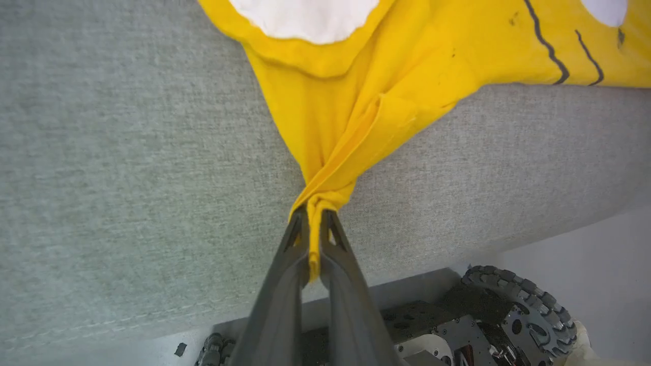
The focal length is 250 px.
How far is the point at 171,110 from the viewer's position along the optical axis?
0.316 ft

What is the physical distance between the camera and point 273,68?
3.81 inches

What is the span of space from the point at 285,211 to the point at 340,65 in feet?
0.219

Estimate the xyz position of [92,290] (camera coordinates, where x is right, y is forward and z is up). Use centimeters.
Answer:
(-9.2, 9.6, -4.5)

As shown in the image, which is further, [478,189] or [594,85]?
[594,85]

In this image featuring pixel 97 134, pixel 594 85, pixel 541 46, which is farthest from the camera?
pixel 594 85

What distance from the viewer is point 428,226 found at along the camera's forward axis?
13.7cm

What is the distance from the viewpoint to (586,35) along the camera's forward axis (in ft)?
0.497

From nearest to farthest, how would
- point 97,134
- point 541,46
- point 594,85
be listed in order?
point 97,134, point 541,46, point 594,85

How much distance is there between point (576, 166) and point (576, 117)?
3.6cm

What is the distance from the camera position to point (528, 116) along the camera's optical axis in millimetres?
150

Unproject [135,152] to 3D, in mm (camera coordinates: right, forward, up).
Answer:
(-72, 94, 9)

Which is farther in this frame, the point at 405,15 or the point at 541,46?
the point at 541,46

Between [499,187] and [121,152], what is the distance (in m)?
0.192

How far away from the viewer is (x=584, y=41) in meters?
0.151

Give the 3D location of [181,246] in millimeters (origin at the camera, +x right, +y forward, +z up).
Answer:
(-59, 103, -29)

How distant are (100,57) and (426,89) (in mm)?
132

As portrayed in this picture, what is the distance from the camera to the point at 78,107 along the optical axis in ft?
0.286

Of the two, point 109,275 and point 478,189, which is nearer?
point 109,275

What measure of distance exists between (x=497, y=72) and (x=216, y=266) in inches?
6.61

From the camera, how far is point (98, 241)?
94mm

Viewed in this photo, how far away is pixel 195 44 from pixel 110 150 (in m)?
0.051

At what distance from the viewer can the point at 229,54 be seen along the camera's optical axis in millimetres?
99
